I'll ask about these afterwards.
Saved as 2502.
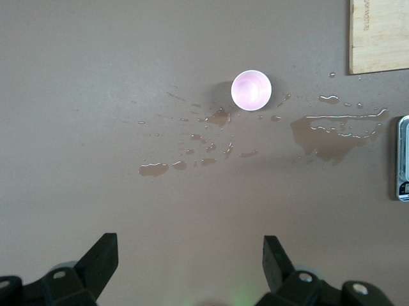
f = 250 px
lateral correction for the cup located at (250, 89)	4 inches to the right
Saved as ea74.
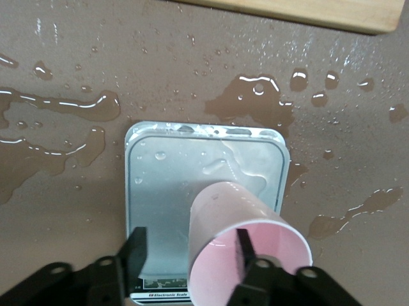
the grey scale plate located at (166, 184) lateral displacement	1 inch to the left
